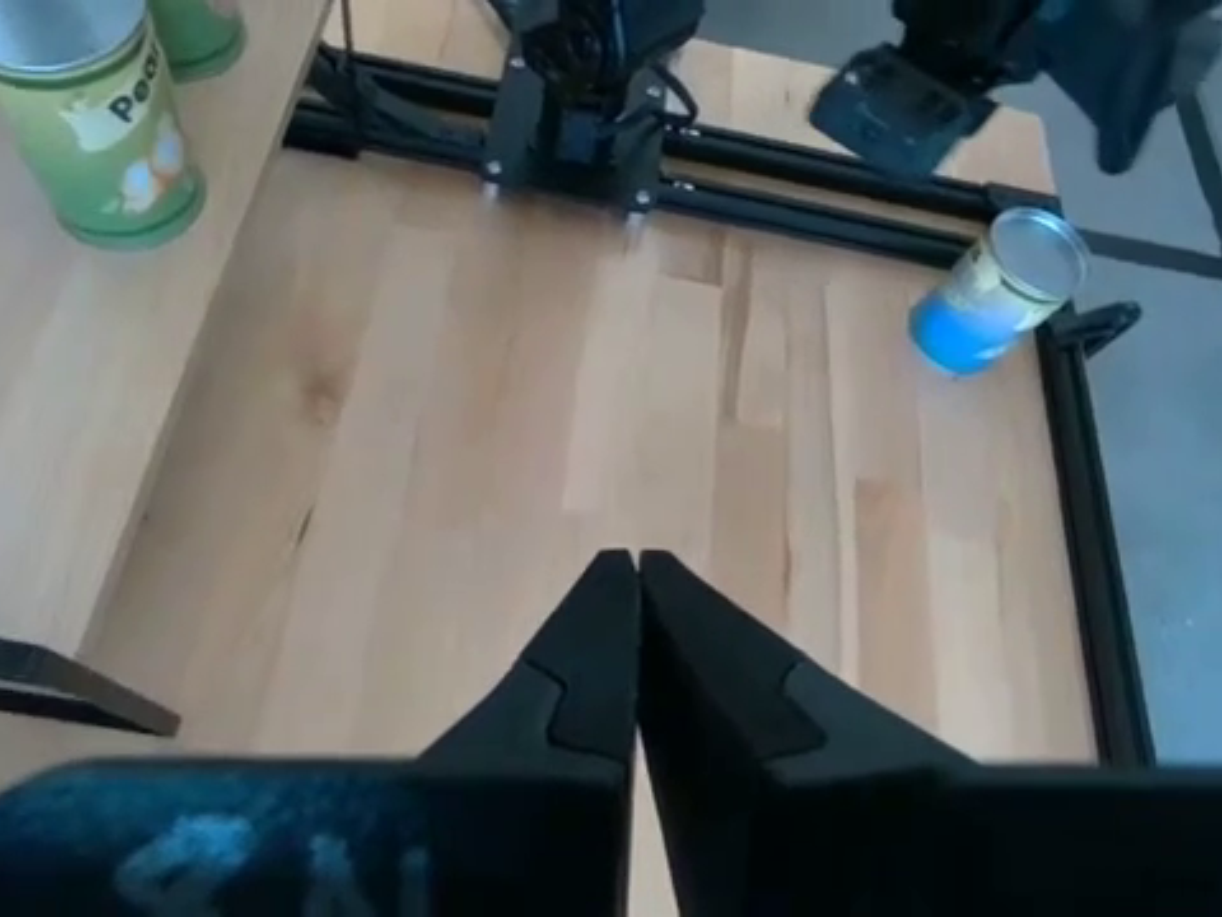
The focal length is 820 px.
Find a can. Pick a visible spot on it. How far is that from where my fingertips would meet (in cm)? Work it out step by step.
Where the fingertips would meet: at (621, 592), depth ~ 10.9 cm
Can: at (67, 54), depth ~ 28.4 cm
Forward = object depth - fingertip depth = 28.4 - 10.9 = 17.5 cm
Right of the fingertips ~ -17.7 cm
Down from the fingertips ~ -15.8 cm
Distance = sqrt(forward**2 + right**2 + down**2) = sqrt(17.5**2 + (-17.7)**2 + (-15.8)**2) = 29.5 cm
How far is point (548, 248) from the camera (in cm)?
58.0
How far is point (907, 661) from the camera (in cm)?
48.8
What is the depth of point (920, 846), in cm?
3.7
